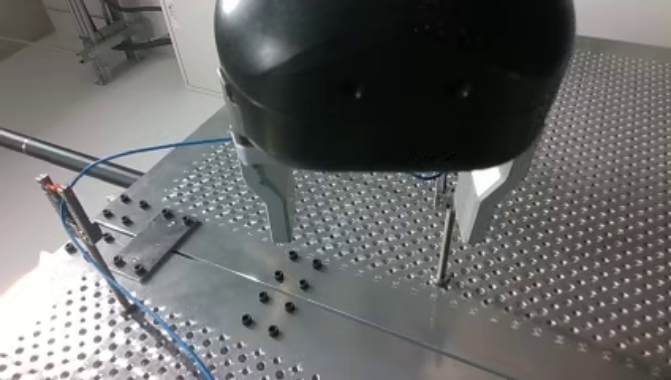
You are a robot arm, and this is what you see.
distance to point <92, 201> minus distance to point <204, 160>: 101.1 centimetres
range to point <152, 319>: 48.0 centimetres
range to point <97, 201>: 167.4 centimetres
point <529, 341> distance to camera: 44.6 centimetres
point <53, 241> to point <398, 322> straight line: 148.3 centimetres
lens-to-point <398, 322> distance: 46.6 centimetres
depth to point <53, 241>: 156.9 centimetres
dist point <92, 201> to point <204, 160>: 121.6 centimetres
